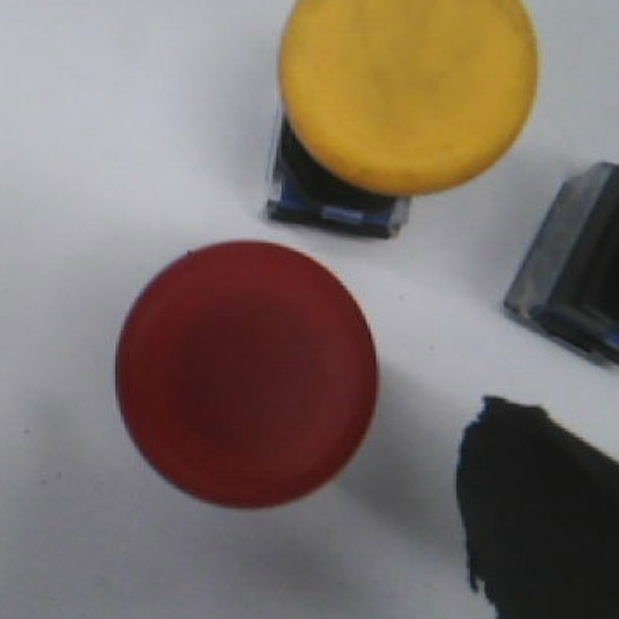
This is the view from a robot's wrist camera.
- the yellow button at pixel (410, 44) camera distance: 13 cm
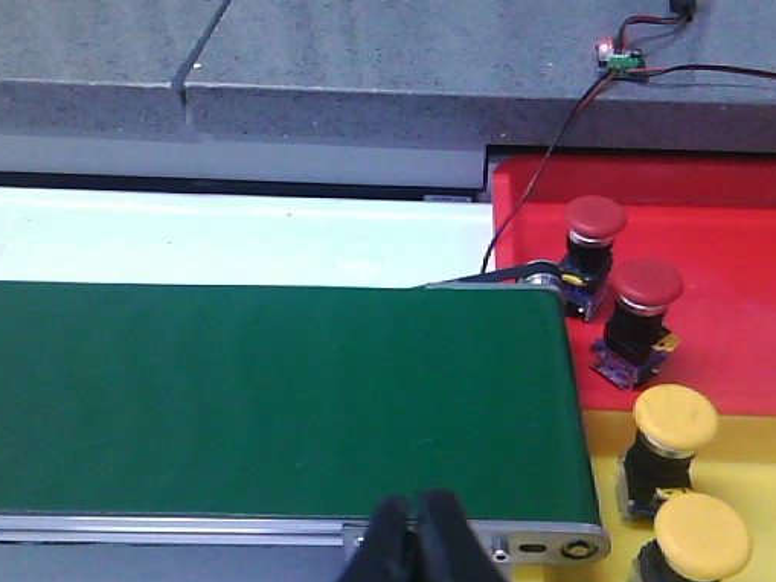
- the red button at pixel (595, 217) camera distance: 46 cm
